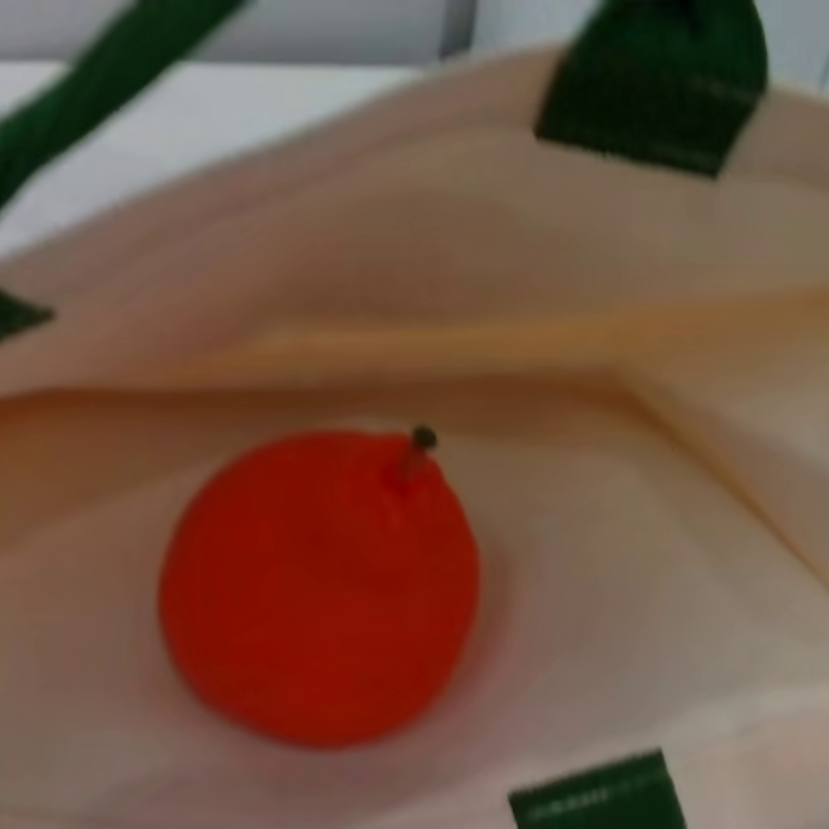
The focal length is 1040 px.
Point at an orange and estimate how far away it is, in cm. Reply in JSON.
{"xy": [318, 588], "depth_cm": 25.9}
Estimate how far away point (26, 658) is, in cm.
28.1
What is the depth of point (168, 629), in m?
0.27
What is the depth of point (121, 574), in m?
0.31
